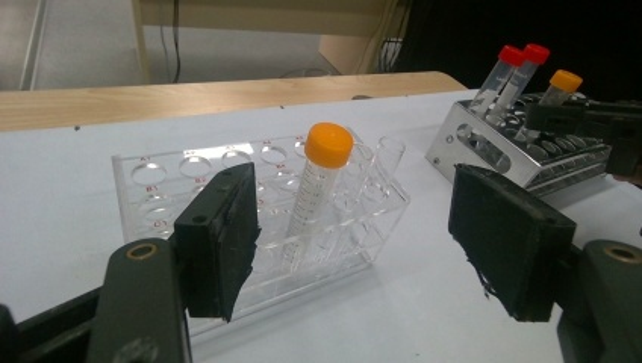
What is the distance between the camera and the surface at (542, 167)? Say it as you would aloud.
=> Eleven inches.
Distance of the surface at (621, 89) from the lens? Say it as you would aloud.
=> Thirty-four inches.
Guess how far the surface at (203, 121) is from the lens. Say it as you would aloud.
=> Thirteen inches.
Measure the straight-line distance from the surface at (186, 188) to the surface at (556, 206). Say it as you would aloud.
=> Fifteen inches.
